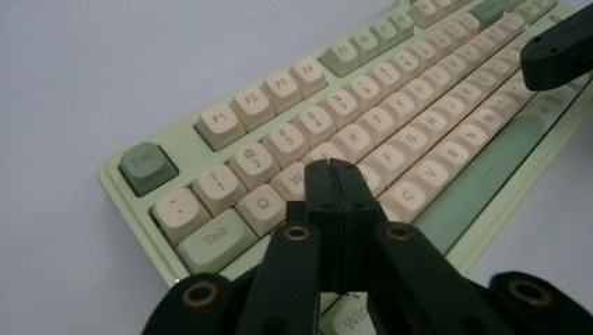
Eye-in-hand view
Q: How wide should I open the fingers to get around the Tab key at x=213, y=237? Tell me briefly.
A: I'd put it at 1.8 centimetres.
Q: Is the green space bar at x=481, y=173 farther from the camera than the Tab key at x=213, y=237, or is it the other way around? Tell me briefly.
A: That would be the green space bar.
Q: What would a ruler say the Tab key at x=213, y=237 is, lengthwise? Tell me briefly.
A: Approximately 2.6 centimetres.
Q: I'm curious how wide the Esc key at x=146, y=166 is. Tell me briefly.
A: About 2.0 centimetres.
